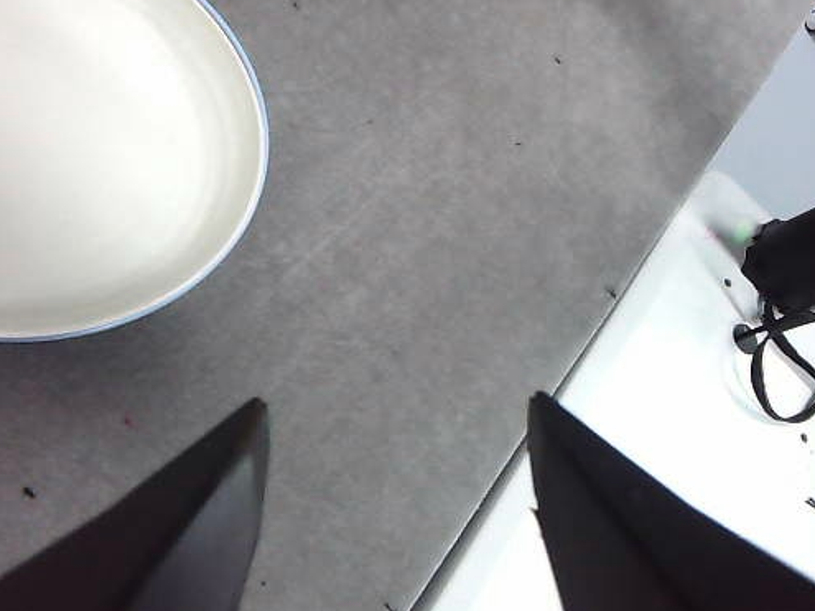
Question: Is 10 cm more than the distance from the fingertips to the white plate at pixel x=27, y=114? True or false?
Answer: false

